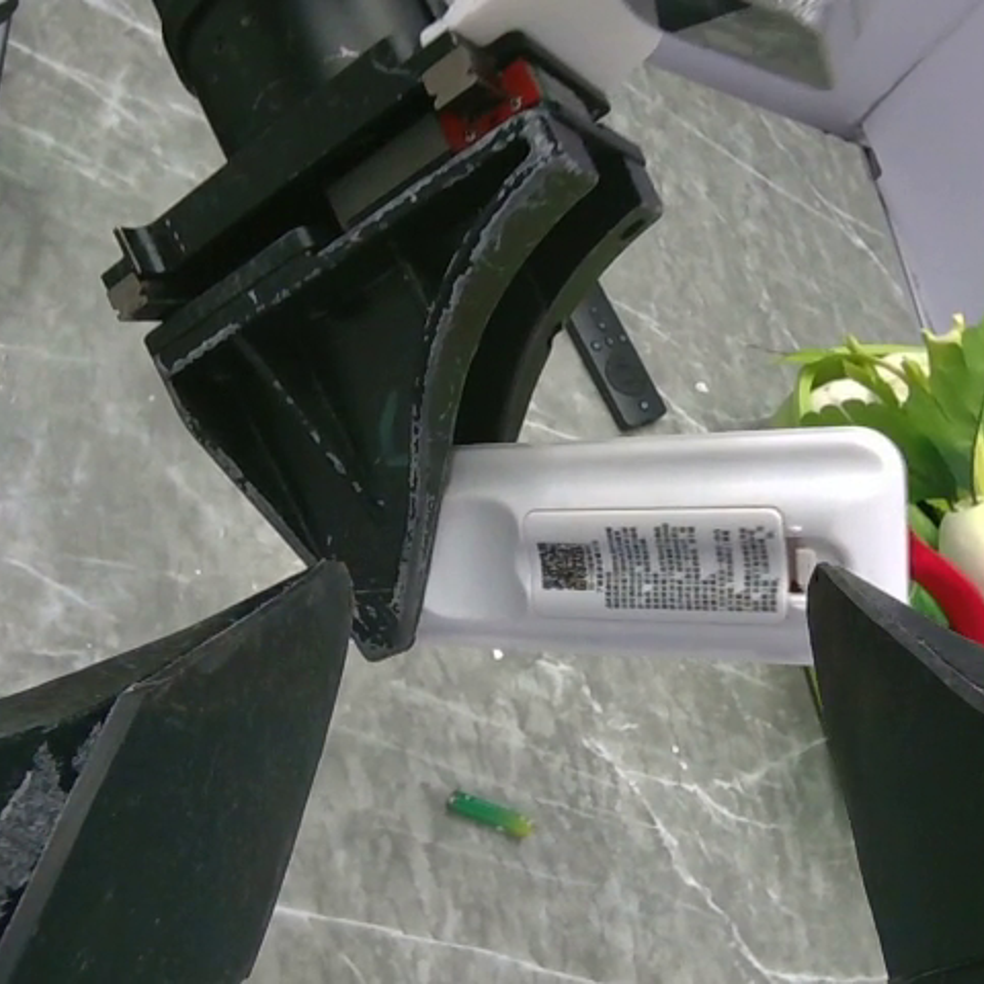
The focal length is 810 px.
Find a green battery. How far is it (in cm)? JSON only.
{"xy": [490, 814], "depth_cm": 39.5}
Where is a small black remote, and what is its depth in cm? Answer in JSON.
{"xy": [618, 370], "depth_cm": 54.2}
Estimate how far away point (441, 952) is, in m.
0.369
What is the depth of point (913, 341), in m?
0.750
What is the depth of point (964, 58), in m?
0.763
